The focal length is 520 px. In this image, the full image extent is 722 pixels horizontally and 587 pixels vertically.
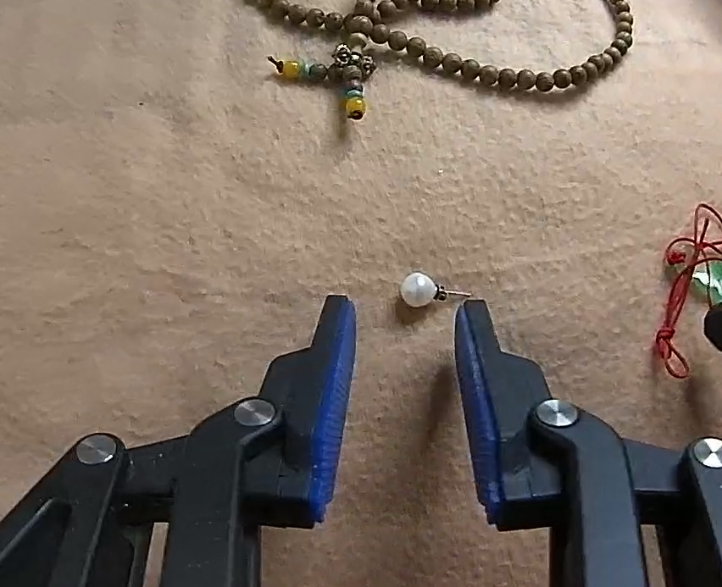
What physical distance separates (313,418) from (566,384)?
0.271ft

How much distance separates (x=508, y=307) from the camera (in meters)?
0.140

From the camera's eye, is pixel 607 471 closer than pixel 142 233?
Yes

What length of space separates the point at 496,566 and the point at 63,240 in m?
0.148

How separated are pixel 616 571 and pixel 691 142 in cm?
16.7

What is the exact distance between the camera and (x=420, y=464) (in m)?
0.129

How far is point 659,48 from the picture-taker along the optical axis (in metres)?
0.171

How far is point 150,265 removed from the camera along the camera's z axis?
0.439 feet

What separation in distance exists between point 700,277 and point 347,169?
12.0cm

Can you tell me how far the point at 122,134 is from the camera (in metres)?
0.141

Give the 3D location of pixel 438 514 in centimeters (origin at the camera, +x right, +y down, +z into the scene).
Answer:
(1.9, 5.8, 12.7)

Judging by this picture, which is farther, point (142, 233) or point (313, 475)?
point (142, 233)

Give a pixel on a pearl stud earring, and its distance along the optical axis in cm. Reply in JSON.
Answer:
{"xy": [418, 286], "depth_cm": 13.7}

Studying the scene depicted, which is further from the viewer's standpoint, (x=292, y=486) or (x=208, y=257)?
(x=208, y=257)

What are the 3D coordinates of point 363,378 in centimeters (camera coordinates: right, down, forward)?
(0.0, 2.2, 13.3)

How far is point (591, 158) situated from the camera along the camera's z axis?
15.4 cm

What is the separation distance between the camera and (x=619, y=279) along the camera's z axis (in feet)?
0.475

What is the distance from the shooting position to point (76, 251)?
13.2cm
